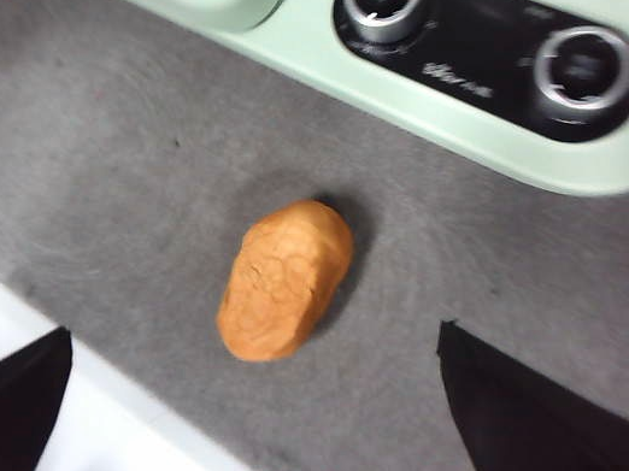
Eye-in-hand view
Query: How far is it, along the gripper's heading, from the fingertips to the orange-brown potato?
a) 0.035m b) 0.054m c) 0.084m d) 0.132m
Result: d
Query: Does the ray from the fingers go within 0.04m of the orange-brown potato?
a) No b) Yes
Result: a
